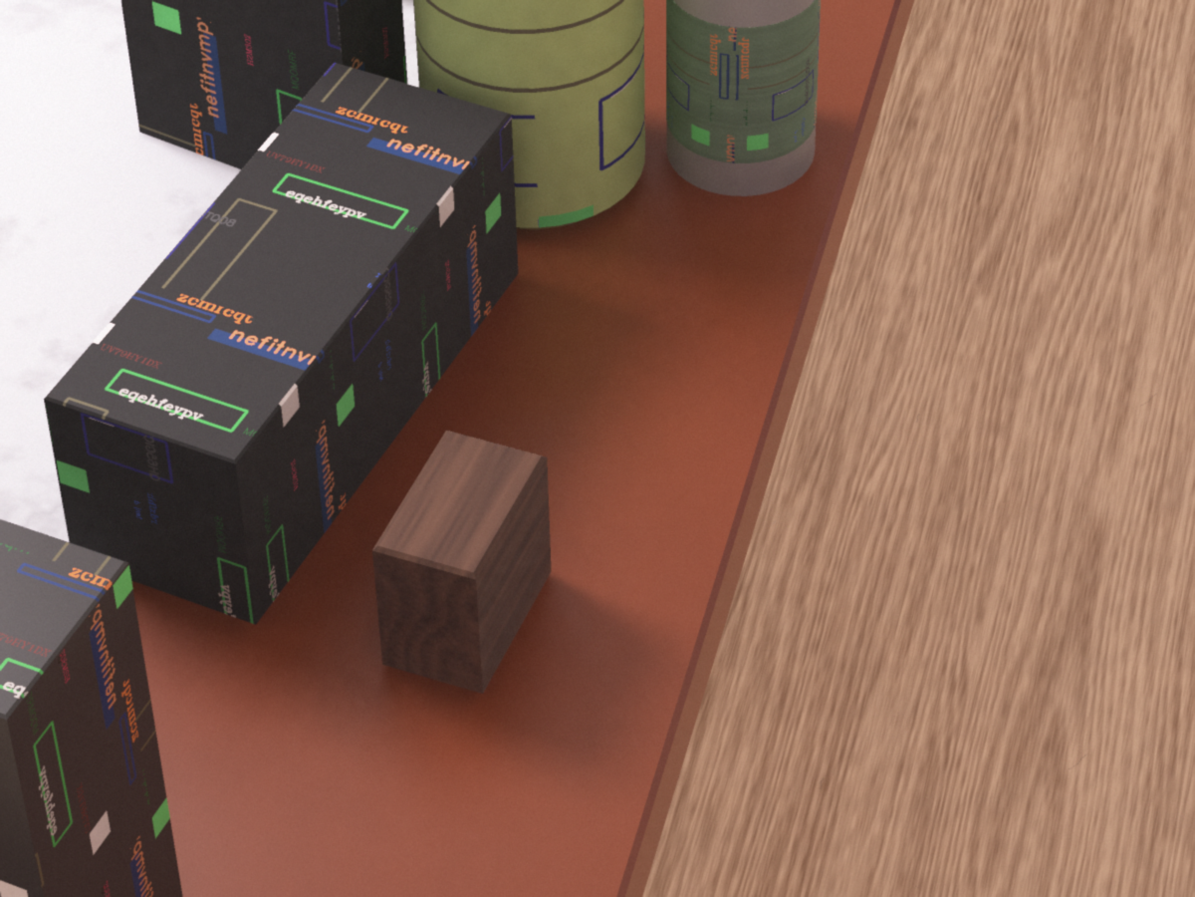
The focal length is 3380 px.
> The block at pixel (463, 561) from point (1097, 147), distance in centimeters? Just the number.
156.3
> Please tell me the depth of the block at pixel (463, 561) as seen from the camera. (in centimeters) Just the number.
100.1
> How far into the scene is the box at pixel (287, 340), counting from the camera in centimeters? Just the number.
104.3
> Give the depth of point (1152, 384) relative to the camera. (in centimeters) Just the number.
230.5
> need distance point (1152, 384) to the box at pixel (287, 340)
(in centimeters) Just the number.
134.8
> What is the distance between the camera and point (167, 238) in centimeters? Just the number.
118.9
